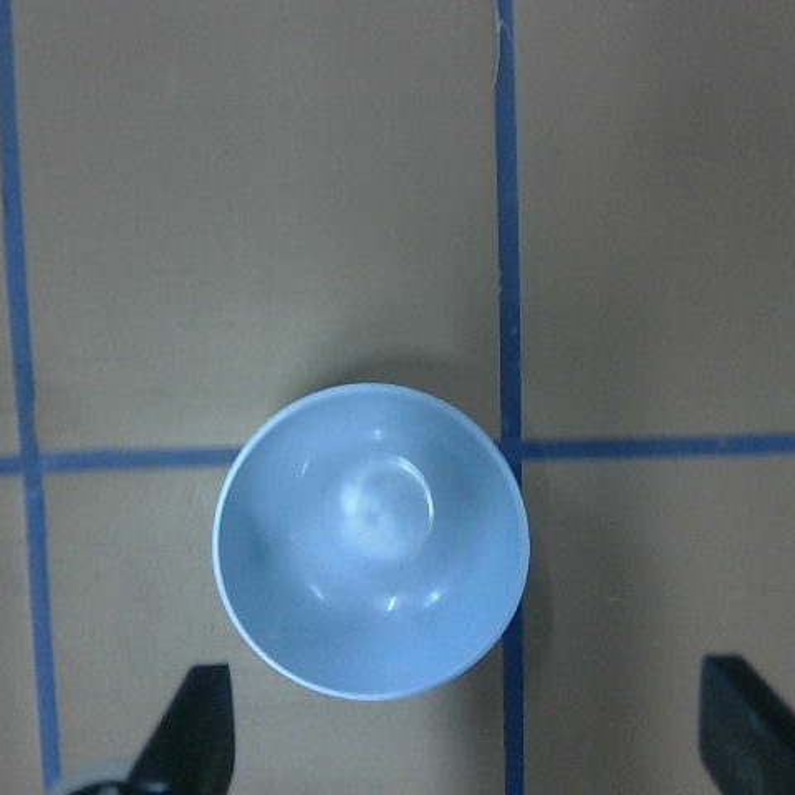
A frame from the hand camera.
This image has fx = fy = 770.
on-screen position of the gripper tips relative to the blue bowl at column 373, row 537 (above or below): below
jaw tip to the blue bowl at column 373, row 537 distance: 7 in
